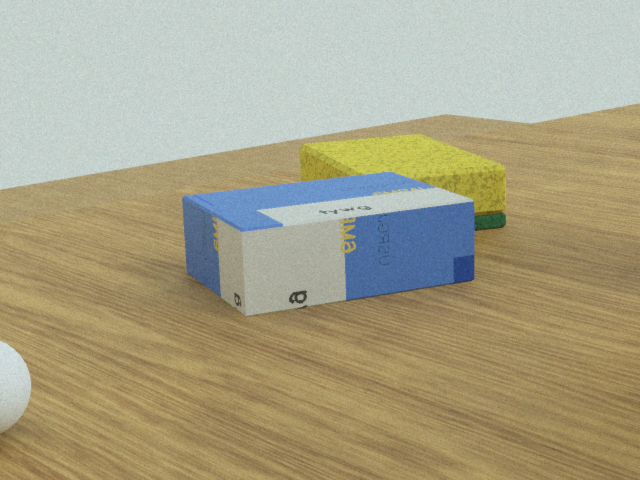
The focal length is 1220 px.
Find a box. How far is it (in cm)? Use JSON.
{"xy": [327, 241], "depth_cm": 40.2}
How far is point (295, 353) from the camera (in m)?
0.360
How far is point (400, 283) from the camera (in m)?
0.416
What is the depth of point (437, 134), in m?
6.199
